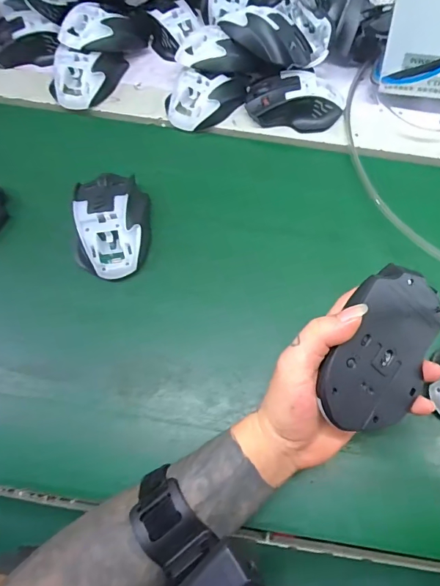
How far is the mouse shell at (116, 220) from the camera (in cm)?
42.8
